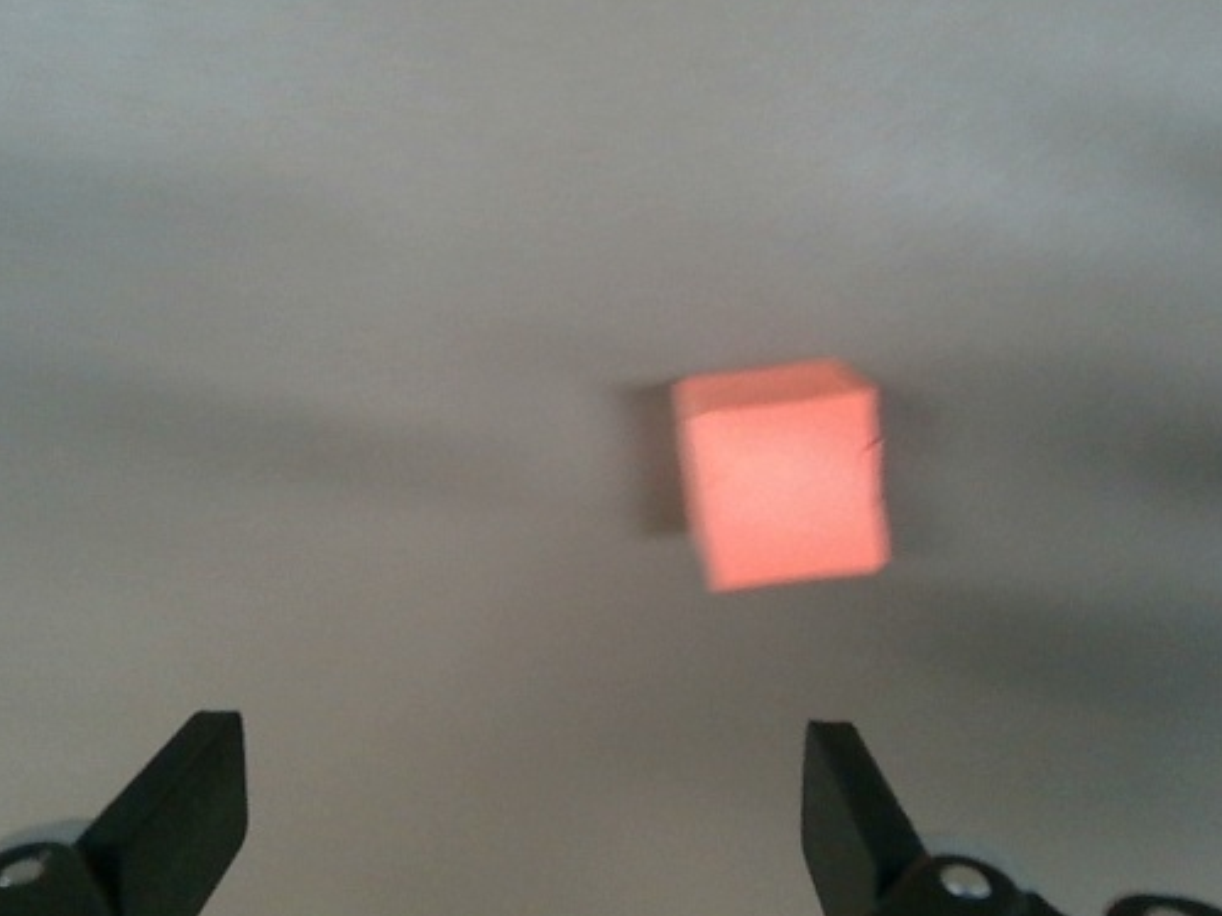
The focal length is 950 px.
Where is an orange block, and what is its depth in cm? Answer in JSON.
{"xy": [782, 442], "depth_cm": 31.0}
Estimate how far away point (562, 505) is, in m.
0.375
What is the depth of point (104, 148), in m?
0.346
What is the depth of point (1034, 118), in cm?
33.9
